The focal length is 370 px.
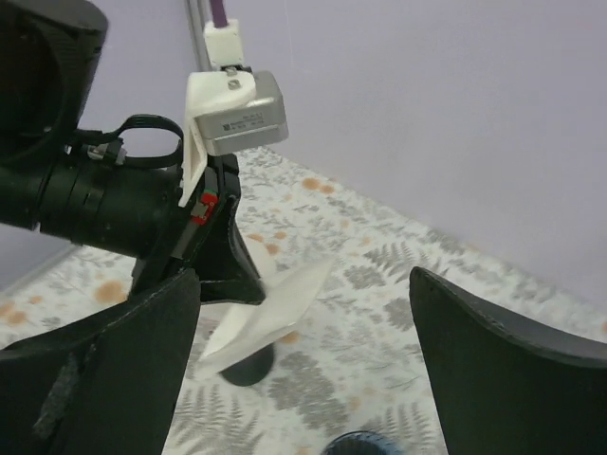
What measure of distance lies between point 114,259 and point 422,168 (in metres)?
0.593

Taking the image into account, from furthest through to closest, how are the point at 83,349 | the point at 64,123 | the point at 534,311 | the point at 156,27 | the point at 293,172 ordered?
the point at 293,172 → the point at 156,27 → the point at 534,311 → the point at 64,123 → the point at 83,349

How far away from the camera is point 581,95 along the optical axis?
467 mm

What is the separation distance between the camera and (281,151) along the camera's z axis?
34.84 inches

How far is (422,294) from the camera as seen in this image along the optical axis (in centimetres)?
13.3

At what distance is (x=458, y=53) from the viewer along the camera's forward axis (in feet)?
1.713

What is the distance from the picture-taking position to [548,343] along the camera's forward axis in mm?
73

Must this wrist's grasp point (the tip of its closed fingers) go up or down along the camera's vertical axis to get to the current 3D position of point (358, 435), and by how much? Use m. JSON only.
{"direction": "down", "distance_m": 0.178}

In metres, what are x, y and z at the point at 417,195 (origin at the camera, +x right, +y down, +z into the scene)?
(0.215, -0.070, 0.724)

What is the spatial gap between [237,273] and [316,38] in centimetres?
52.8

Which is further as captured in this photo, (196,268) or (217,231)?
(196,268)

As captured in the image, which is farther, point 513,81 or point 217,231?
point 513,81

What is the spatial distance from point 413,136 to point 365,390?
42.5cm

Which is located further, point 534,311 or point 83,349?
point 534,311

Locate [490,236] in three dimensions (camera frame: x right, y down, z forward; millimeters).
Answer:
(338, 9, 681)

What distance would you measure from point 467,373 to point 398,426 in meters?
0.480

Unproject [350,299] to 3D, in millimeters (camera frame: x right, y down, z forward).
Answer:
(74, 116, 639)

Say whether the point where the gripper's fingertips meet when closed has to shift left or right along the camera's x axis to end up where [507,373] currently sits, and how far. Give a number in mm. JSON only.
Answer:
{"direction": "right", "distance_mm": 43}

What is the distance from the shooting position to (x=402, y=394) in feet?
1.754

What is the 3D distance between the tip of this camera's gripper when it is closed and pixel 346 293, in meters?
0.509

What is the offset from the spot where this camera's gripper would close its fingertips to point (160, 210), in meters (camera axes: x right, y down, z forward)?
(-0.080, -0.031, 0.059)

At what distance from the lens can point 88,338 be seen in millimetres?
80

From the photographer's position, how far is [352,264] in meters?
0.685

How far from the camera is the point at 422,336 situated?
0.133 m

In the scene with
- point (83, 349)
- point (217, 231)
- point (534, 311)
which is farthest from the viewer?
point (534, 311)

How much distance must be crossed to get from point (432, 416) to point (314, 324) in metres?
0.216

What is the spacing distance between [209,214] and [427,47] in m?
0.486
